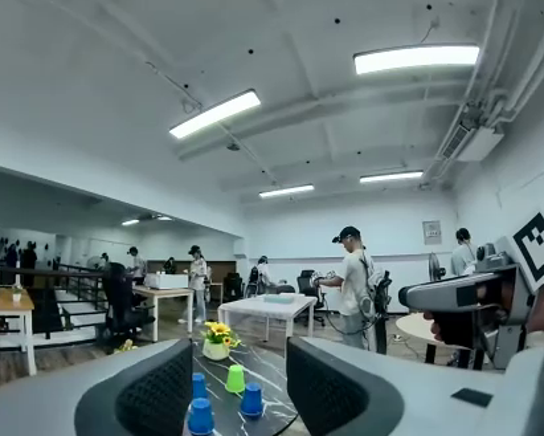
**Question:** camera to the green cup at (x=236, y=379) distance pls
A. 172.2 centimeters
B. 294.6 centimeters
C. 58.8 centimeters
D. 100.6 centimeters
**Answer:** C. 58.8 centimeters

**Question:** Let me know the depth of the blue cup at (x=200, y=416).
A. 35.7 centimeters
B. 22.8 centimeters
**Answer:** A. 35.7 centimeters

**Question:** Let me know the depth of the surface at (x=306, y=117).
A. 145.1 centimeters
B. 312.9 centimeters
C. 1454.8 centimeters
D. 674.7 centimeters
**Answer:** B. 312.9 centimeters

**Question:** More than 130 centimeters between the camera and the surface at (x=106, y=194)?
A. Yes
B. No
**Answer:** A. Yes

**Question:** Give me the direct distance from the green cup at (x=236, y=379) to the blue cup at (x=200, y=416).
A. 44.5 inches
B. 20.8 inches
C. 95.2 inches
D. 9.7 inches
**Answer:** D. 9.7 inches

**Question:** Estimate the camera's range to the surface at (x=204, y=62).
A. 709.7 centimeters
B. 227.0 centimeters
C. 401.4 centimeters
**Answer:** B. 227.0 centimeters

